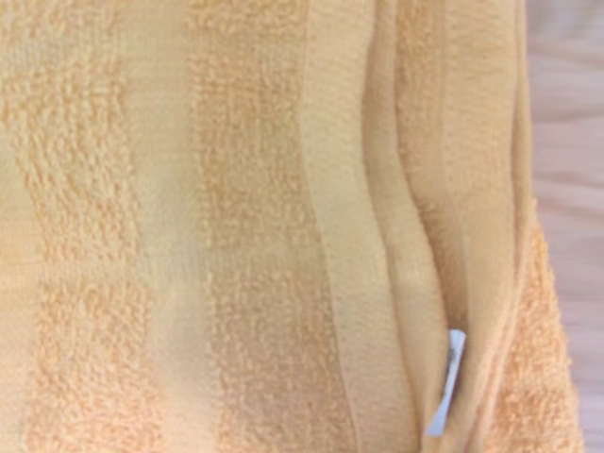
[request] what is distance of the spot at pixel [259, 56] to the camera
[reply] approximately 14.1 centimeters
[request] Need depth of the spot at pixel [214, 153] from the camera.
[reply] approximately 14.3 centimeters
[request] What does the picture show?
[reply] A slightly blurry close-up of a folded yellow-orange terry towel with a small white tag, lying on a pale wood-like surface.
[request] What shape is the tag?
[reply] A narrow, slanted rectangle
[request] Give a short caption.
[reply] Folded towel up close
[request] Determine whether the spot at pixel [250, 178] is positioned at a distance of less than 20 centimeters from the camera. Answer yes or no.
[reply] yes
